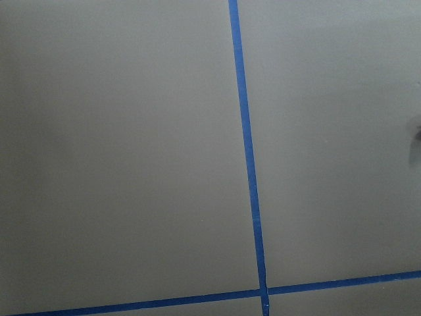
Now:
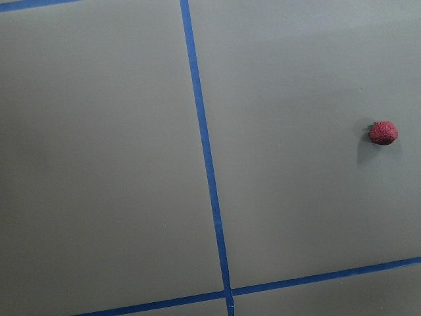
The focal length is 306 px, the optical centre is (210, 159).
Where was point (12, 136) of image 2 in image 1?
[49, 124]
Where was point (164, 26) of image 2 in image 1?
[209, 10]
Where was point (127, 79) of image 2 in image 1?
[168, 68]
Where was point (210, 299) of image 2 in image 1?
[245, 297]
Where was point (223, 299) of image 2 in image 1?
[259, 297]
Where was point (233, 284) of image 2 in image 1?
[269, 283]
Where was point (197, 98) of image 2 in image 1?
[240, 89]
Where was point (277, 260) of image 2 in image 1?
[316, 261]
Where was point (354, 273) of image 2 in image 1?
[397, 278]
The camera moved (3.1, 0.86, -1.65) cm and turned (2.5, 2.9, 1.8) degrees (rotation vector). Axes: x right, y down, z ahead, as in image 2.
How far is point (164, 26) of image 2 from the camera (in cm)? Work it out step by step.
Match in image 1: (209, 10)
Lens distortion: small
With the camera's turn undone = (209, 10) rotated by (-2.5, -2.9, -1.8) degrees = (189, 26)
Parallax in x = 189 − 164 = 25 px
Pixels from centre = 189 − 210 = -21 px
Depth = (focal length × move right − pixels from centre × move ahead) ÷ parallax = (306 × 3.1 − (-21) × (-1.65)) ÷ 25 = (948.6 − 34.65) ÷ 25 = 913.95 ÷ 25 = 36.6 cm
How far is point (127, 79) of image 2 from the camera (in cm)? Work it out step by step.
Match in image 1: (168, 68)
Lens distortion: small
With the camera's turn undone = (168, 68) rotated by (-2.5, -2.9, -1.8) degrees = (150, 83)
Parallax in x = 150 − 127 = 23 px
Pixels from centre = 150 − 210 = -60 px
Depth = (focal length × move right − pixels from centre × move ahead) ÷ parallax = (306 × 3.1 − (-60) × (-1.65)) ÷ 23 = (948.6 − 99) ÷ 23 = 849.6 ÷ 23 = 36.9 cm
